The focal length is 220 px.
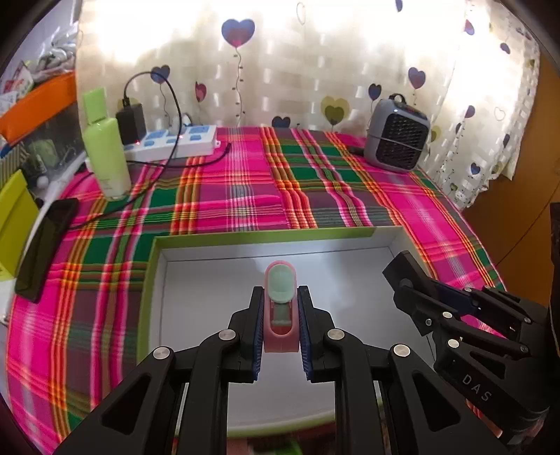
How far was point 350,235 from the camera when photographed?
7.71 inches

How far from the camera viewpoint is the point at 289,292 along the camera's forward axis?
10.8 cm

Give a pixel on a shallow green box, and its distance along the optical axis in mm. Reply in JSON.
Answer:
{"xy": [154, 266], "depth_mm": 147}

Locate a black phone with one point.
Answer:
(45, 242)

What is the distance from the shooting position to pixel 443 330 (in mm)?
87

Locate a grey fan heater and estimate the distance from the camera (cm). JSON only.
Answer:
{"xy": [397, 140], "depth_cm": 30.2}

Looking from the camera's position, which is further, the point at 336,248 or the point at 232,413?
the point at 336,248

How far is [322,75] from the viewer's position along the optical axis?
365 mm

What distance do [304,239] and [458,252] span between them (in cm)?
25.2

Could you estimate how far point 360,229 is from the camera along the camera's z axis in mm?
191

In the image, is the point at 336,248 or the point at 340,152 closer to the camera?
the point at 336,248

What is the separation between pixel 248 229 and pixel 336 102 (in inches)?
15.71

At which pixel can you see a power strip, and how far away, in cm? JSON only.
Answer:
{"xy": [175, 142], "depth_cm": 28.5}

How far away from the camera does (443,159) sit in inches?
20.77

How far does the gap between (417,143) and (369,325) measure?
32.6 centimetres

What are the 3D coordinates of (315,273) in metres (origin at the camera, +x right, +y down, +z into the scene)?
(0.033, 0.033, 0.193)

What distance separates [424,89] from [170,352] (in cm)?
67.0

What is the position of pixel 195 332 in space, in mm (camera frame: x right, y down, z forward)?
(-64, 72, 145)

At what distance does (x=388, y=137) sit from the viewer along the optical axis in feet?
0.989

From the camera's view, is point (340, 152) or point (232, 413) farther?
point (340, 152)

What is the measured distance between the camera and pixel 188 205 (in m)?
0.231

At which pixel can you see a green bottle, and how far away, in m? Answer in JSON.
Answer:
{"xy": [105, 154], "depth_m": 0.177}
